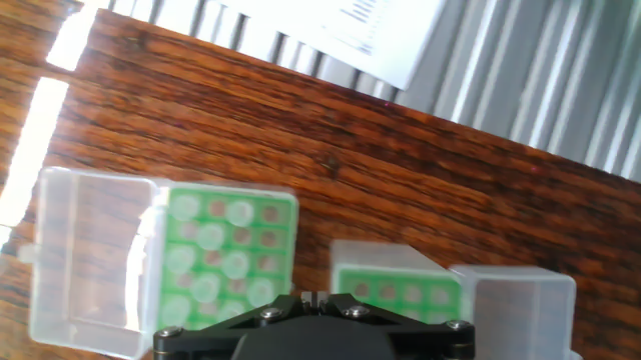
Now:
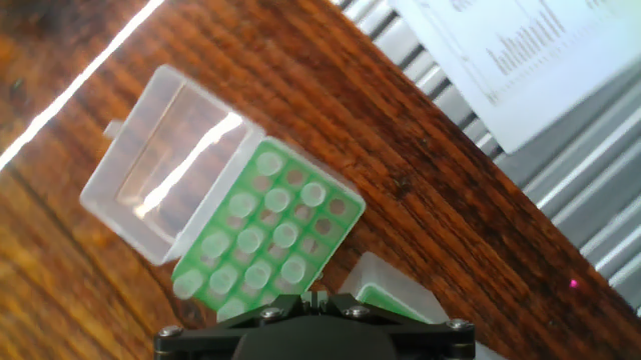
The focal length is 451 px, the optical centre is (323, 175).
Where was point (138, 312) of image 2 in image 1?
out of view
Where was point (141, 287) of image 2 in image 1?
out of view
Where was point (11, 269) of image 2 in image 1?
out of view
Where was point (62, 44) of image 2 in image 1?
out of view
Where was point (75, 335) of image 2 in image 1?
out of view
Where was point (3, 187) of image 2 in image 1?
out of view
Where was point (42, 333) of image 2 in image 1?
out of view
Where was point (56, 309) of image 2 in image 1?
out of view
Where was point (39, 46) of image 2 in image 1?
out of view
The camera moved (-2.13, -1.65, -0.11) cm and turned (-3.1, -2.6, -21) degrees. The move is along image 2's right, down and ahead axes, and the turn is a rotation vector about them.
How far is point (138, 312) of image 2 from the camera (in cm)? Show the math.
In image 1: out of view, so can't triangulate
Depth ≈ 46.6 cm
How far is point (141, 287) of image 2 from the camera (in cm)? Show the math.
In image 1: out of view, so can't triangulate
Depth ≈ 46.4 cm
